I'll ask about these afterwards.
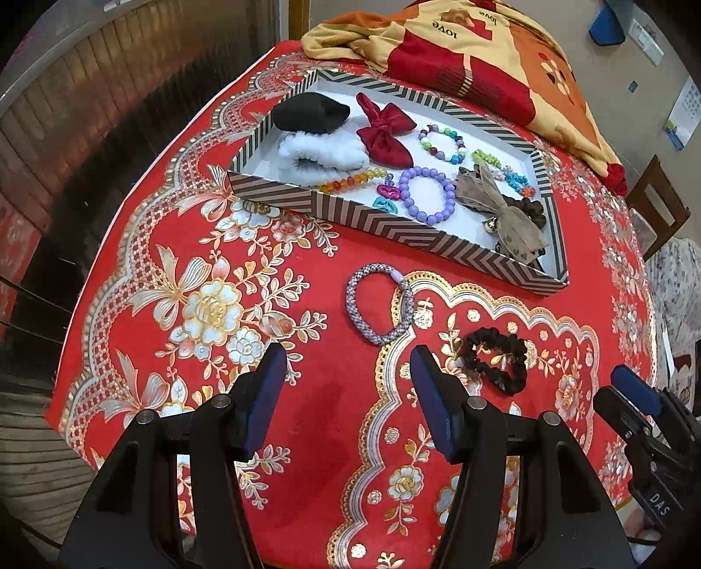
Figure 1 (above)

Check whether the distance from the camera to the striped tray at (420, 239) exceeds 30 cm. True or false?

False

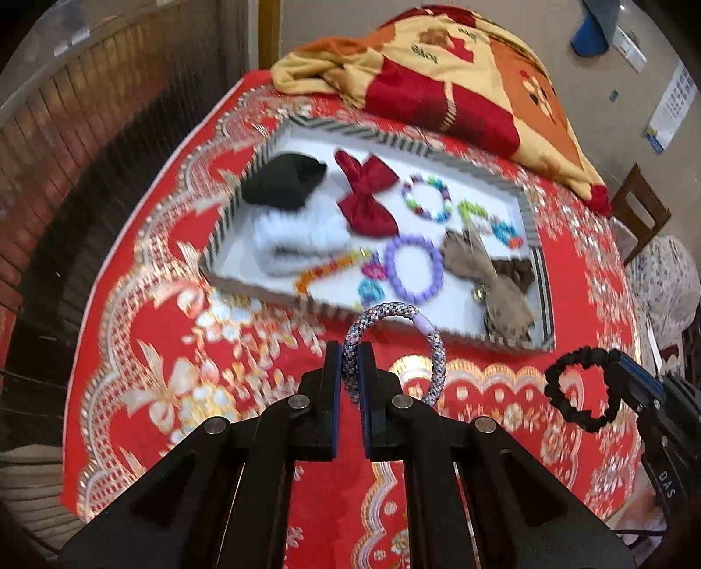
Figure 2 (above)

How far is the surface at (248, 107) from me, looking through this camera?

33.3 cm

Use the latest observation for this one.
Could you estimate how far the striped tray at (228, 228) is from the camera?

21.6 cm

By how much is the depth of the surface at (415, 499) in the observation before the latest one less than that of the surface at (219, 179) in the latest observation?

11.1 cm

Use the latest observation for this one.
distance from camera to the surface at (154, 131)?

31.8 cm

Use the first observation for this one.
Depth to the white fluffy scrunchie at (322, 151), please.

20.9 cm

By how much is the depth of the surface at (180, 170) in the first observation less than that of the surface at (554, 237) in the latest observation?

9.0 cm

